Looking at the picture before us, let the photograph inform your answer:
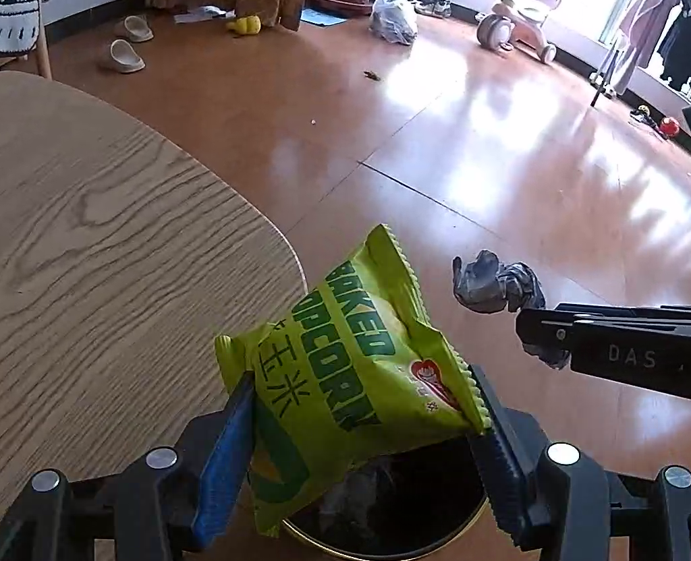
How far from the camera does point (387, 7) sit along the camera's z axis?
5.579 feet

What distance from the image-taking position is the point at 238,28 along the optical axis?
1.490 metres

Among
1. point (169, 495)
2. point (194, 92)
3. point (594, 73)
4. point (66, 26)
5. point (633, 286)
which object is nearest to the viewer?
point (169, 495)

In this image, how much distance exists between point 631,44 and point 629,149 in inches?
24.48

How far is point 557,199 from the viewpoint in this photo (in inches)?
45.56

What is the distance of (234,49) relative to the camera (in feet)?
4.570

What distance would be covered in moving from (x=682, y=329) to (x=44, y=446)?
0.236m

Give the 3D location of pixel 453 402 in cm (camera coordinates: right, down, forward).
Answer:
(2.5, 2.9, 9.2)

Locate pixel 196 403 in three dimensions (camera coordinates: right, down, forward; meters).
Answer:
(-0.061, 0.051, 0.157)

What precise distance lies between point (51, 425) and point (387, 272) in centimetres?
15.0

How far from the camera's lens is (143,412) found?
14.9cm

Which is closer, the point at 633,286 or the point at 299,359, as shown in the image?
the point at 299,359

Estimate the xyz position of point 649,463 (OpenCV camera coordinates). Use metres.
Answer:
(0.640, 0.395, 0.639)

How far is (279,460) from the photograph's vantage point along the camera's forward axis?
10.2 centimetres

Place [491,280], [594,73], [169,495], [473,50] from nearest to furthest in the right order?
[169,495], [491,280], [473,50], [594,73]

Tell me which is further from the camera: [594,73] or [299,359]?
[594,73]

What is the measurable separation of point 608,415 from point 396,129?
3.196 ft

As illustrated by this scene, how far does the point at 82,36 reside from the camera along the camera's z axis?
1.361 m

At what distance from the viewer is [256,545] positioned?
0.469m

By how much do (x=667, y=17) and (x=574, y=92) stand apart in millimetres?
804

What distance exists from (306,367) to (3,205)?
239mm

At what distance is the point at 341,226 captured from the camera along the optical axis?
87.9 cm

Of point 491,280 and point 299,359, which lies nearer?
point 299,359
